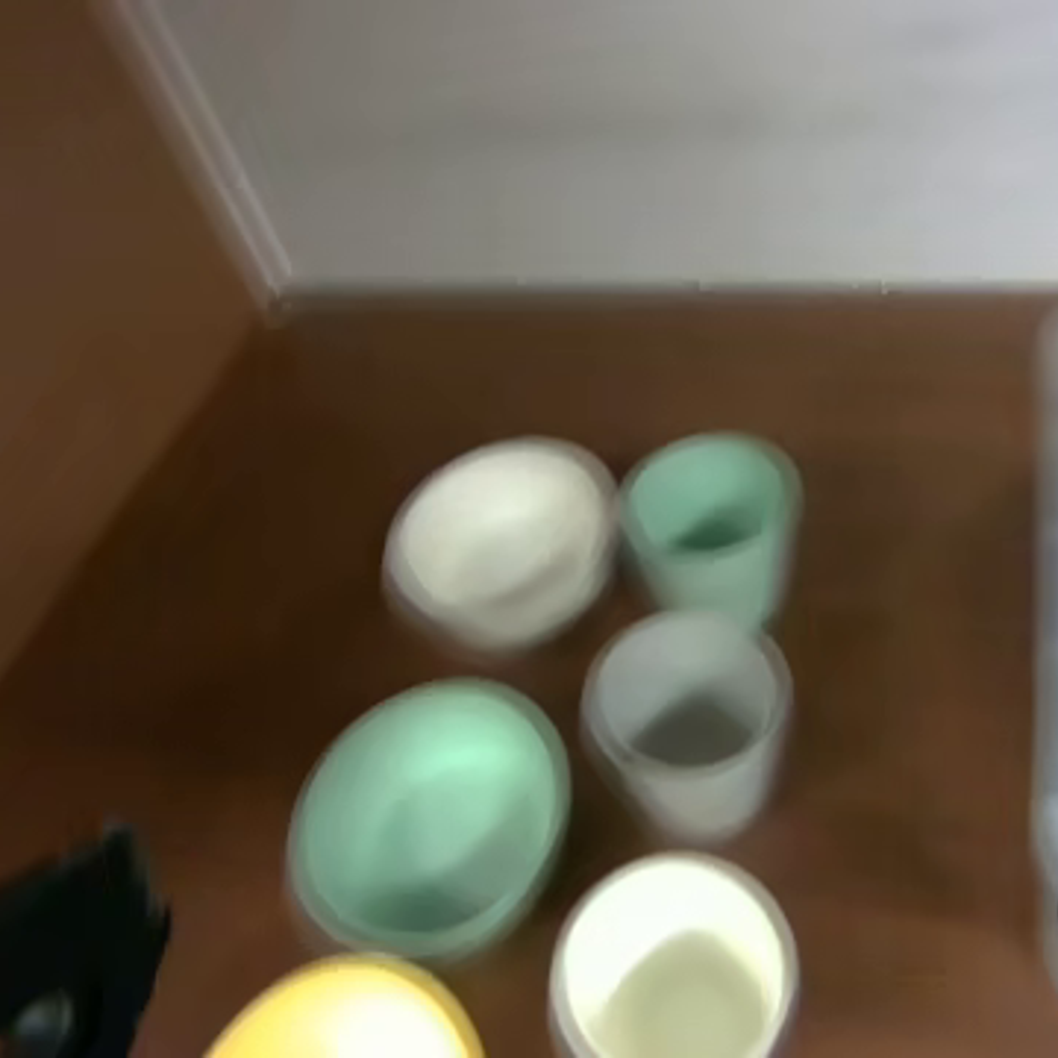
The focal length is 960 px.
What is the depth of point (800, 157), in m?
0.604
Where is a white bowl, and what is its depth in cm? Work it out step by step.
Pixel: (498, 545)
Edge pixels: (499, 445), (499, 650)
Size in the image = 650 - 445 = 205 px
Actual size: about 11.8 cm
Distance = focal length * actual size / size in the image = 960 * 11.8 / 205 = 55.3 cm
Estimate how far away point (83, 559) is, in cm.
62.1
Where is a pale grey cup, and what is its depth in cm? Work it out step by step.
Pixel: (689, 680)
Edge pixels: (586, 698), (780, 746)
Size in the image = sqrt((780 - 586)^2 + (746 - 698)^2) = 200 px
Actual size: about 8.0 cm
Distance = focal length * actual size / size in the image = 960 * 8.0 / 200 = 38.4 cm
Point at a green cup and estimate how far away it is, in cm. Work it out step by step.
Pixel: (715, 489)
Edge pixels: (623, 508), (791, 539)
Size in the image = sqrt((791 - 623)^2 + (539 - 508)^2) = 171 px
Actual size: about 8.1 cm
Distance = focal length * actual size / size in the image = 960 * 8.1 / 171 = 45.5 cm
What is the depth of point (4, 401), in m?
0.568
